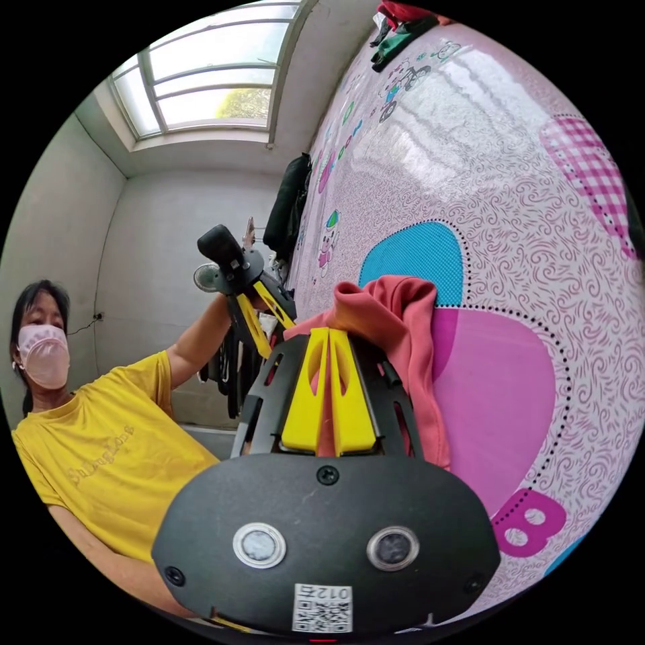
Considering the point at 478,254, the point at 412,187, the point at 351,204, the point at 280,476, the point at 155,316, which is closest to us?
the point at 280,476

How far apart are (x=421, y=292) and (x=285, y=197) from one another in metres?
0.96

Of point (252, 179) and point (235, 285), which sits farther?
point (252, 179)

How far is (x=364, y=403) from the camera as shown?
7.2cm

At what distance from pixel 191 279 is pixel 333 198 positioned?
5.993ft

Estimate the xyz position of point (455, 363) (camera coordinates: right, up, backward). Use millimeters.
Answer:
(66, -16, -80)

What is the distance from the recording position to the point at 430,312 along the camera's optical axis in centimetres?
9.6

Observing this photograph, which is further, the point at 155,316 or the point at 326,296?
the point at 155,316

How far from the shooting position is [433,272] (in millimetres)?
100

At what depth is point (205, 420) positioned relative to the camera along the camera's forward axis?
6.094 ft

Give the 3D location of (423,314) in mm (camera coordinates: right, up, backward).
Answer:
(56, 9, -97)

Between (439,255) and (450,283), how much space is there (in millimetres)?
20

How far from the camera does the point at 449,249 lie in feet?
0.29

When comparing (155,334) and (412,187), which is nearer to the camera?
(412,187)

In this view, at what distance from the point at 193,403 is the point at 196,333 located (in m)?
2.09

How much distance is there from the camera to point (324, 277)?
31.0cm

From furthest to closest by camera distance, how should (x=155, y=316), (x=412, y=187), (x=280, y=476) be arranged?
(x=155, y=316), (x=412, y=187), (x=280, y=476)

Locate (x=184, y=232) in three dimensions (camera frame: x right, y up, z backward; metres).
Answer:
(-1.395, 0.976, -1.420)

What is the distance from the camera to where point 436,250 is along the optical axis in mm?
97

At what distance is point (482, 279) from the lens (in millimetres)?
69

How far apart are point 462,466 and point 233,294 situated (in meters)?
0.28

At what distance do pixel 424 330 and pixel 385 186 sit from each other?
0.16m

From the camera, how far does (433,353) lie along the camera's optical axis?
0.10m
